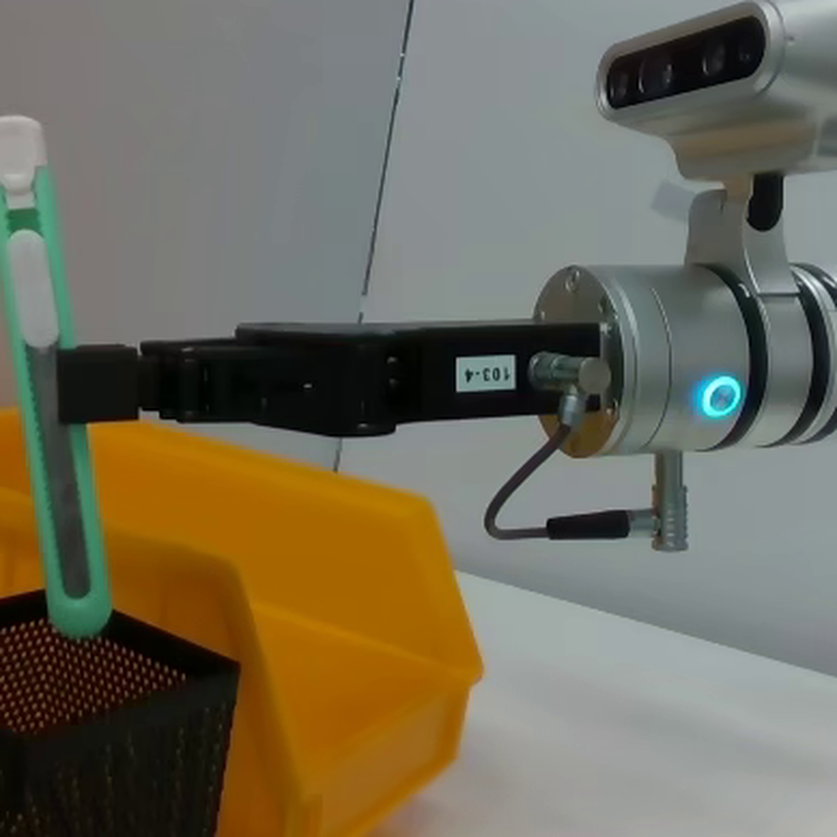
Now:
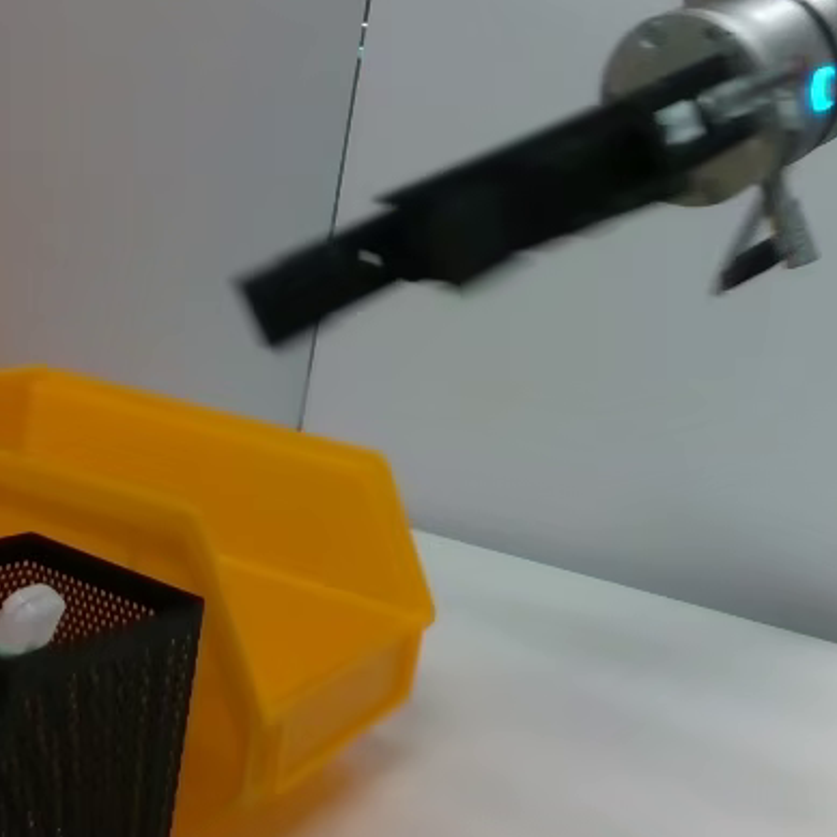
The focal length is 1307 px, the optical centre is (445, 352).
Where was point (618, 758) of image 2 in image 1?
[678, 823]
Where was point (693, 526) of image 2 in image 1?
[747, 569]
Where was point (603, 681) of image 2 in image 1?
[658, 736]
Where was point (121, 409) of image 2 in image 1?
[153, 450]
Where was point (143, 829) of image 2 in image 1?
out of view
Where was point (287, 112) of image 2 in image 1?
[325, 141]
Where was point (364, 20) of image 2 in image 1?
[403, 47]
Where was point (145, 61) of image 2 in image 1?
[180, 88]
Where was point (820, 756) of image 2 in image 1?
out of view
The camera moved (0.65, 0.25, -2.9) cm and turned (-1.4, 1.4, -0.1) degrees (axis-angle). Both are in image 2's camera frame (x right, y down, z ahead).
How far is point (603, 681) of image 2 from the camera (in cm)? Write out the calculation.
In image 1: (658, 736)
Lens distortion: small
Corrected for the turn = (658, 736) rotated by (1.4, -1.4, 0.1) degrees = (623, 701)
Disparity in x = 623 - 603 = 20 px
Pixels from centre = 623 - 445 = 178 px
Depth = (focal length * move right - pixels from centre * move ahead) / disparity = (1307 * 0.65 - 178 * (-2.9)) / 20 = (849.55 - (-516.2)) / 20 = 1365.75 / 20 = 68.3 cm
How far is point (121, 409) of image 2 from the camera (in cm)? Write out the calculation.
In image 1: (153, 450)
Lens distortion: small
Corrected for the turn = (153, 450) rotated by (1.4, -1.4, 0.1) degrees = (120, 418)
Disparity in y = 418 - 409 = 9 px, too small to triangulate
Depth ≈ 59.1 cm
